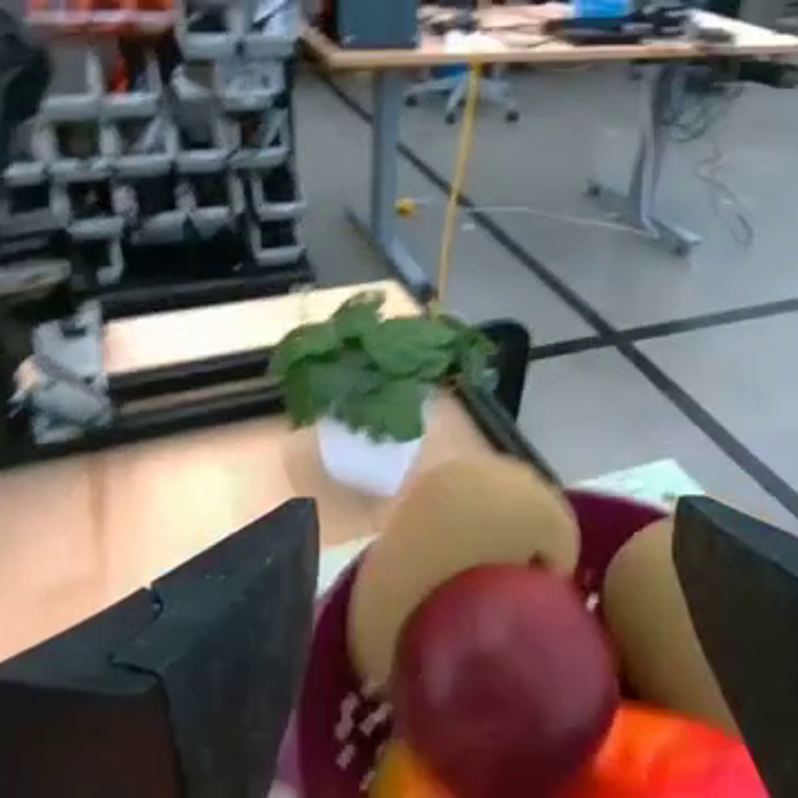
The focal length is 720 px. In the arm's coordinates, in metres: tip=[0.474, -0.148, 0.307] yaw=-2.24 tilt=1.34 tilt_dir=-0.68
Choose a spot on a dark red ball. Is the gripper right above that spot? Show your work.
Dark red ball: at (502, 650)
Where the gripper would land: (470, 697)
Offset right in the picture ≈ 0.006 m
Offset up in the picture ≈ 0.006 m
Picture right, in the arm's axes = (cos(yaw), sin(yaw)) = (cos(-2.24), sin(-2.24)) = (-0.620, -0.784)
Picture up, in the arm's axes = (-sin(yaw), cos(yaw)) = (0.784, -0.620)
Move = offset right × picture right + offset up × picture up = 0.006 × (-0.620, -0.784) + 0.006 × (0.784, -0.620) = (0.001, -0.008) m
New position = tip + move = (0.474, -0.148) + (0.001, -0.008) = (0.475, -0.156) m
Length of the move = √(0.001² + (-0.008)²) = 0.008 m
Lined up (within 0.02 m)? 0.008 < 0.02, so yes
